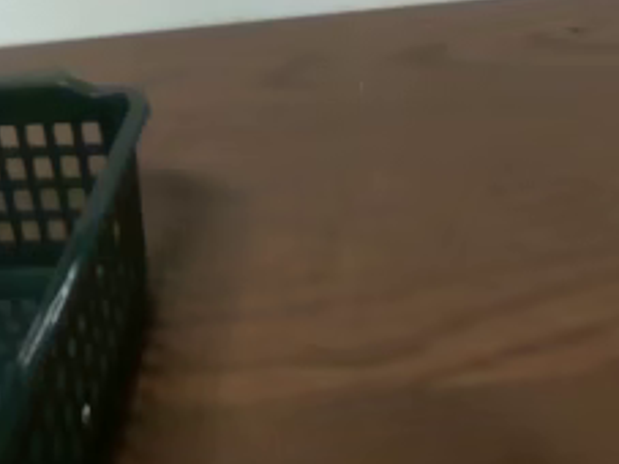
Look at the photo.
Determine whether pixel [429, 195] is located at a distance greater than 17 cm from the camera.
yes
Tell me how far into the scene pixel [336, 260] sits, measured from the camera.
39.0 cm
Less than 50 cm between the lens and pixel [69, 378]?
yes
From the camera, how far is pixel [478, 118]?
47.5 cm
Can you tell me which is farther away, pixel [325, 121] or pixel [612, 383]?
pixel [325, 121]
